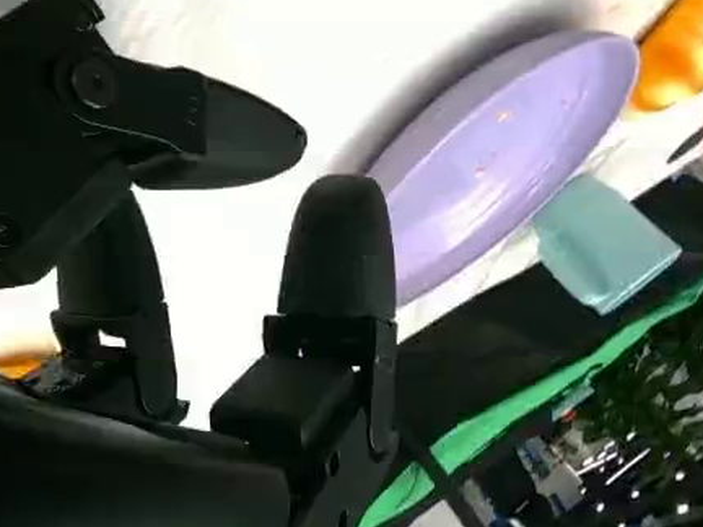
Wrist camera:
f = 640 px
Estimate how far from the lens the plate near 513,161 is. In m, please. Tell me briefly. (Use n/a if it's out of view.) Measured from the camera, the plate near 513,161 is 0.389 m away.
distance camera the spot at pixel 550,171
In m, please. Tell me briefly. The spot at pixel 550,171 lies at roughly 0.409 m from the camera.
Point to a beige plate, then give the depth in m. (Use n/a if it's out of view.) n/a
